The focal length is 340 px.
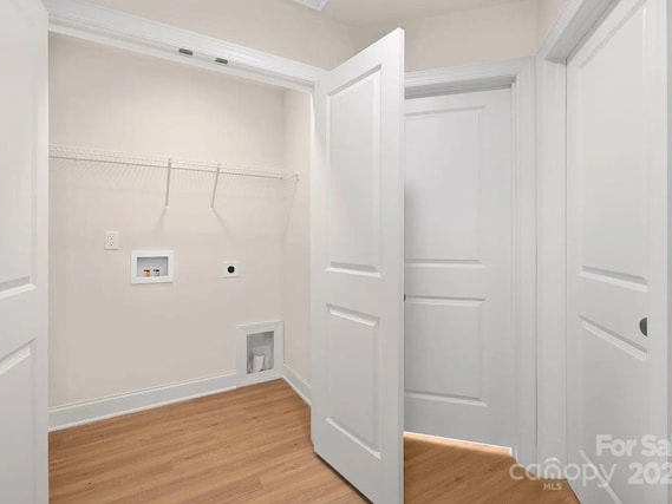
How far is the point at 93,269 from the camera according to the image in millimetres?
2316

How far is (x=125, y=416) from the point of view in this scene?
235cm

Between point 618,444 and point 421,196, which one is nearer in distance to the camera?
point 618,444

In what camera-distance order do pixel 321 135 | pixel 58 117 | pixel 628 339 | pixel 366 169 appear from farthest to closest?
1. pixel 58 117
2. pixel 321 135
3. pixel 366 169
4. pixel 628 339

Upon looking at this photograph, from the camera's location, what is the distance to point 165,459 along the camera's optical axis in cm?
187

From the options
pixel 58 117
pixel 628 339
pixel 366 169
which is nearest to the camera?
pixel 628 339

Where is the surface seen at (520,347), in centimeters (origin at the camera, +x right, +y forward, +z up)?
(96, 177, -50)

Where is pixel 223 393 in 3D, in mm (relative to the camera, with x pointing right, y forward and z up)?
(-874, 2695, -1107)

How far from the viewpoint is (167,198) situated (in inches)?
99.9

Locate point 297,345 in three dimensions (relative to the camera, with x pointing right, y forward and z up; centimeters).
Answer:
(-31, 278, -75)

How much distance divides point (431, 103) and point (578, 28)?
0.72m

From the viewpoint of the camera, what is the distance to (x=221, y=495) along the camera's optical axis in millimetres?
1597

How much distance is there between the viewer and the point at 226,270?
9.14 feet

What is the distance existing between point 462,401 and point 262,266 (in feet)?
5.99

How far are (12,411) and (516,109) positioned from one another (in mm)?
2345

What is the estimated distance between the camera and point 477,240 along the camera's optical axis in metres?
1.89

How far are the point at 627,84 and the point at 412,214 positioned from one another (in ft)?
3.52

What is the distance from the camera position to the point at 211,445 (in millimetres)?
1991

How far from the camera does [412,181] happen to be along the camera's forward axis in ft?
6.61

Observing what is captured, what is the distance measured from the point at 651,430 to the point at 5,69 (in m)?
2.16

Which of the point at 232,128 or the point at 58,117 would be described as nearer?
the point at 58,117

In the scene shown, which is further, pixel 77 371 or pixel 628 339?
pixel 77 371

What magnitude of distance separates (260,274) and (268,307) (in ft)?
0.97
